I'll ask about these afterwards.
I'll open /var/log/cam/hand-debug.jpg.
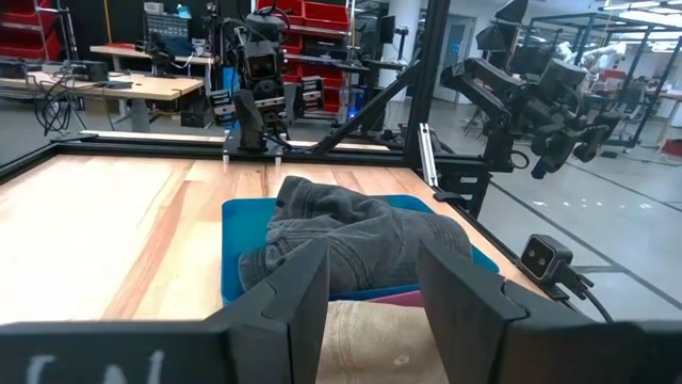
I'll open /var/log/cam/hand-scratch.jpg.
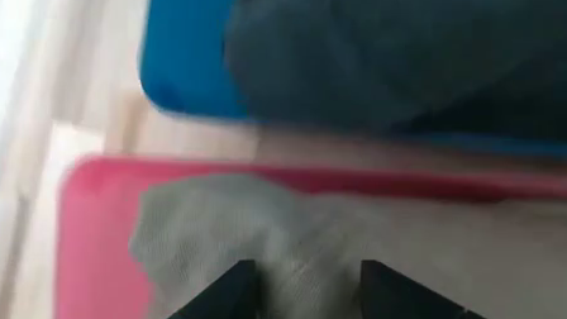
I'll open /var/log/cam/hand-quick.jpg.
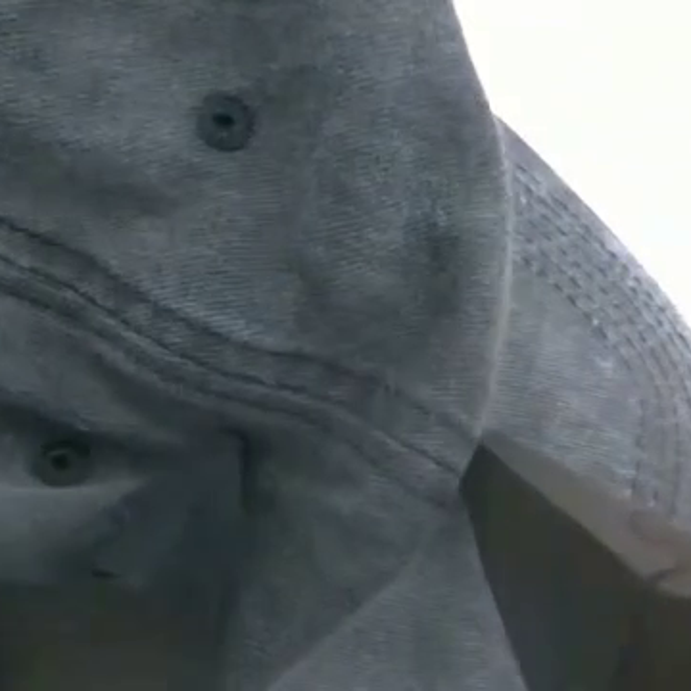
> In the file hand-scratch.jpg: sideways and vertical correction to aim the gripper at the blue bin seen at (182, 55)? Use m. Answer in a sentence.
Aligning the claw with the blue bin seen at (182, 55) in the end effector's frame takes 0.048m left and 0.058m up.
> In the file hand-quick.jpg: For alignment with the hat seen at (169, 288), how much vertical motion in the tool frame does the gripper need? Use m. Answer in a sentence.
From the hand camera's perspective, the hat seen at (169, 288) is offset from the gripper centerline by 0.033m up.
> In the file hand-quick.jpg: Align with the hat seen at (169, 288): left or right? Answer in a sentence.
The hat seen at (169, 288) lies to the gripper's left.
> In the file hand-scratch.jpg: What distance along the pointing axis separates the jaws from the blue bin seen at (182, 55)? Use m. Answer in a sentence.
Moving straight along its axis, the tool tip reaches the level of the blue bin seen at (182, 55) after 0.086m.
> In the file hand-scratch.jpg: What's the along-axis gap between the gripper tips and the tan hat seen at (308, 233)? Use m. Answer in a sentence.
The along-axis distance from the fingertips to the tan hat seen at (308, 233) works out to 0.018m.
